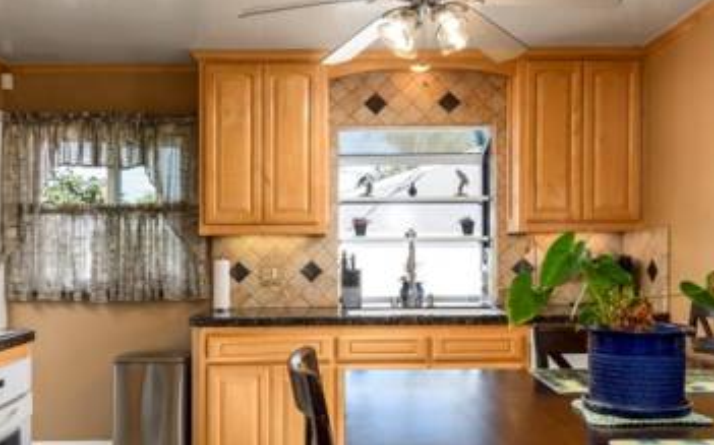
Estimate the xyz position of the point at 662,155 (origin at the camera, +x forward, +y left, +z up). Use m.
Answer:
(4.08, -1.69, 0.37)

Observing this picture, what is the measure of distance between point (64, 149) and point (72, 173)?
0.56 ft

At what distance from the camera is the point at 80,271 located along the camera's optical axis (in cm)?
454

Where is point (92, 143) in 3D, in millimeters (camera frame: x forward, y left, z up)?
(4513, 1631, 486)

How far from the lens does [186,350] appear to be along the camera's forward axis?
4.54m

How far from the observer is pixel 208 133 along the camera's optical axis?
167 inches

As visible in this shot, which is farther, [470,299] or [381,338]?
[470,299]

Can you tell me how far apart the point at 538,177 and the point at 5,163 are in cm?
323

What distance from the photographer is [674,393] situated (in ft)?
5.25

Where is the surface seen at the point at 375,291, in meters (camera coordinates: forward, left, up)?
(4.72, -0.12, -0.45)

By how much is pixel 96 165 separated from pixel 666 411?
12.4 ft

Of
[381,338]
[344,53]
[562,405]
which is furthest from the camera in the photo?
[381,338]

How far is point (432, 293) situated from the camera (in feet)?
15.5

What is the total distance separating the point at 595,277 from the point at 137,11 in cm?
280

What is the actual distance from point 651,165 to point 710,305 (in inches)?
67.0

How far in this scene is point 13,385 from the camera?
3.07 m

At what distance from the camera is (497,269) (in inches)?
182

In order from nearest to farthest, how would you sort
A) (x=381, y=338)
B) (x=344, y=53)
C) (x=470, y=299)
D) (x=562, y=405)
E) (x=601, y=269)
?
1. (x=601, y=269)
2. (x=562, y=405)
3. (x=344, y=53)
4. (x=381, y=338)
5. (x=470, y=299)

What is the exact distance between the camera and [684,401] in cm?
163

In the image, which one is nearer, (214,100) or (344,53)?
(344,53)

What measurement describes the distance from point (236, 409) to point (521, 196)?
6.68 ft

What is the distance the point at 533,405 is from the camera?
71.1 inches

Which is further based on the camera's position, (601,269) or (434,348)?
(434,348)
